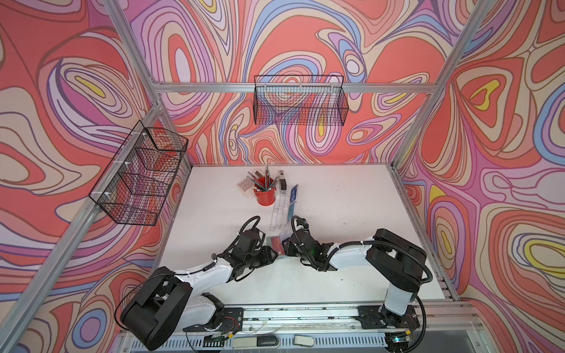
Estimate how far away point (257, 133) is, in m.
1.129
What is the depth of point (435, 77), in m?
0.919
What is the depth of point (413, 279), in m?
0.462
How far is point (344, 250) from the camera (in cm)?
60.5
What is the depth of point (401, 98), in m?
0.999
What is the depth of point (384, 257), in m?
0.492
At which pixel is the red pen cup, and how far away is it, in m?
(265, 192), 1.028 m
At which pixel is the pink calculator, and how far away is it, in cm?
(246, 185), 112.2 cm
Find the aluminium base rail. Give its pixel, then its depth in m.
(399, 326), 0.662 m
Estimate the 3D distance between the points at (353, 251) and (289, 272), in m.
0.370
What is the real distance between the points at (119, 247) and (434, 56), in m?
1.378
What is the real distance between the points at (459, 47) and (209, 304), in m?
1.234
